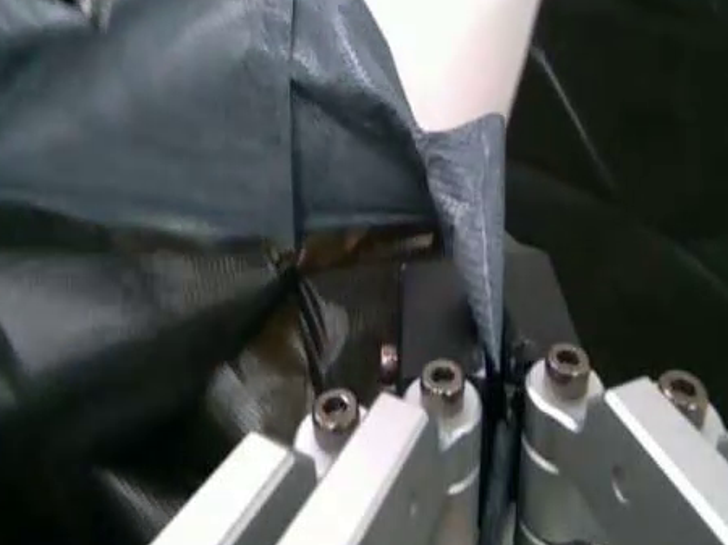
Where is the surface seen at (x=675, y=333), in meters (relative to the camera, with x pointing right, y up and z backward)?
(0.206, -0.031, -0.329)

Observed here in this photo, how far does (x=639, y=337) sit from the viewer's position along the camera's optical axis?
34.7cm

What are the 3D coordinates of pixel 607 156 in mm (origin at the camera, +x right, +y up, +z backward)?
(155, 56, -317)

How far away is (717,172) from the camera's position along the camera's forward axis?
28.0cm

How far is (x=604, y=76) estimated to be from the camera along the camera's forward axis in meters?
0.30

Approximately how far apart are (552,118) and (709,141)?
0.09 metres

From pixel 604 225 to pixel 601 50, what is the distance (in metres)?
0.09

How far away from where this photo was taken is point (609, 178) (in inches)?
12.65

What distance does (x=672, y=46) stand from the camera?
27.2 cm

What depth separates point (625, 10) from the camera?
0.917ft

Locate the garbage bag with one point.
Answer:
[190, 118]

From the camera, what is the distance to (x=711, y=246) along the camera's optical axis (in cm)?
29.6

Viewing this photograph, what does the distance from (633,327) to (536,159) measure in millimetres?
111

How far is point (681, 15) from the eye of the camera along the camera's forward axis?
264mm
